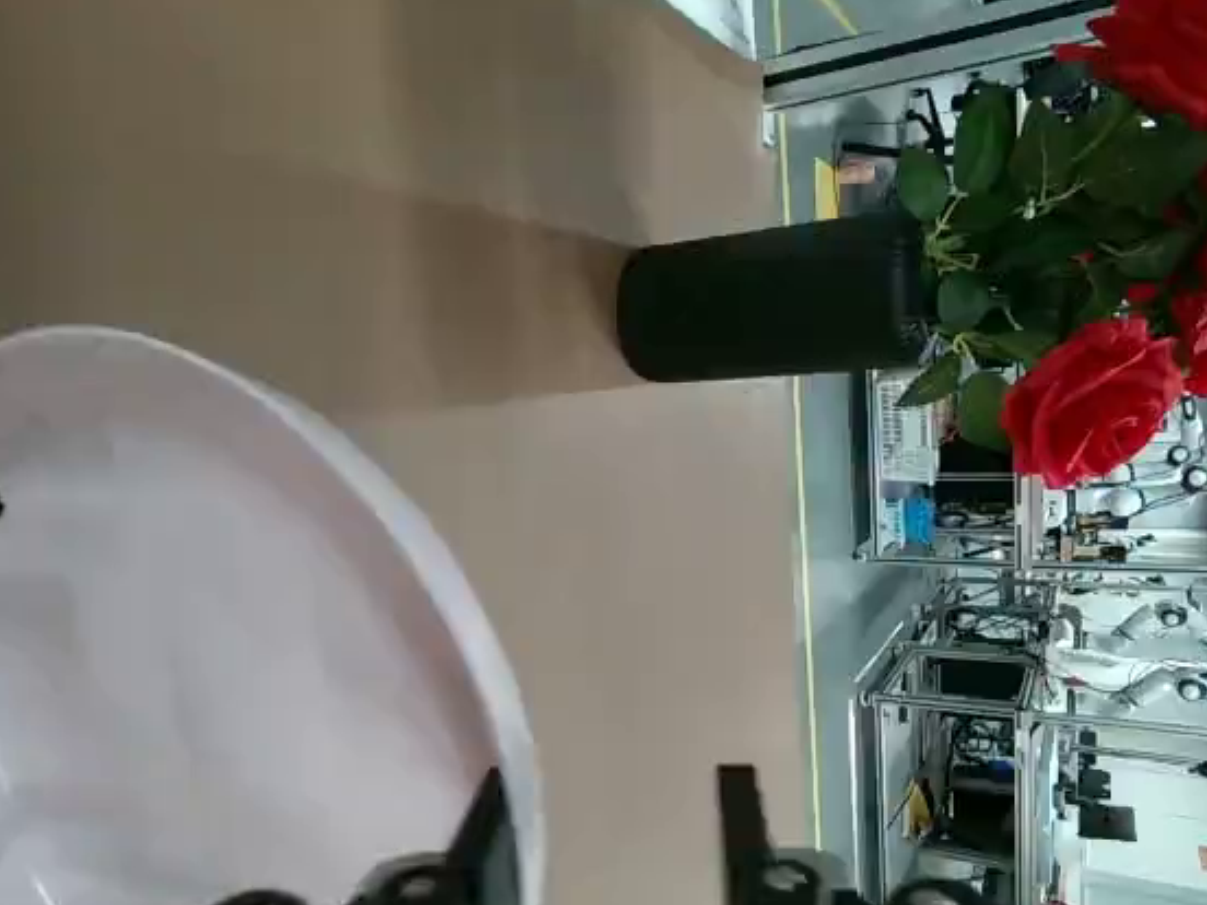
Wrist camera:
Width of the black vase greater than 5.7 cm?
Yes
